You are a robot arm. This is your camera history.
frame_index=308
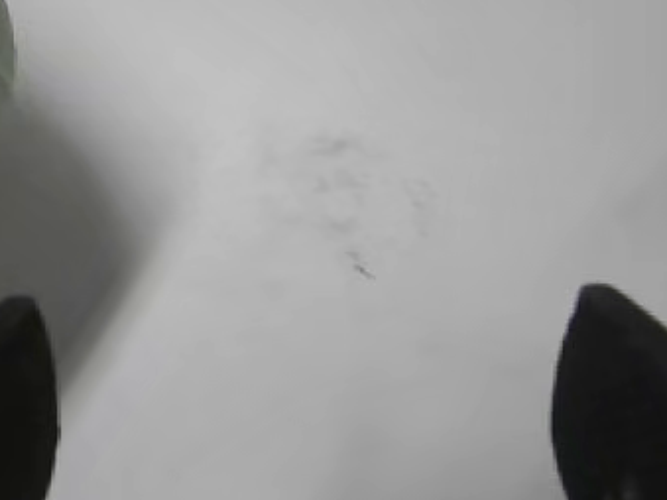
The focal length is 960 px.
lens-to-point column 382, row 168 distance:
325 millimeters
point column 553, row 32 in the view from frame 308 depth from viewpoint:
332 millimeters
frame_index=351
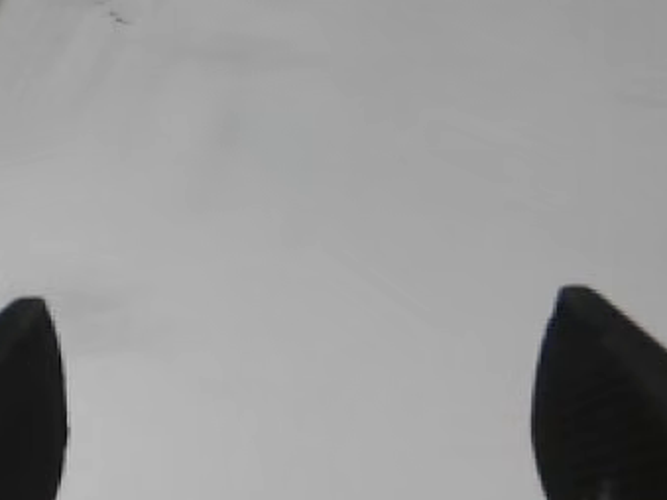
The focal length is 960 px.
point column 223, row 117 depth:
417 millimeters
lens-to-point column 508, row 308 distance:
377 millimeters
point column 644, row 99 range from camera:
448 millimeters
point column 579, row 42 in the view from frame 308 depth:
332 millimeters
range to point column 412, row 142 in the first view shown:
326 millimeters
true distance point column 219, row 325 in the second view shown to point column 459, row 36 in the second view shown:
195 millimeters
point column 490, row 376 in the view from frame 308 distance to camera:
317 millimeters
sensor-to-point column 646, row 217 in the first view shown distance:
324 millimeters
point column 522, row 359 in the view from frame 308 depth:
318 millimeters
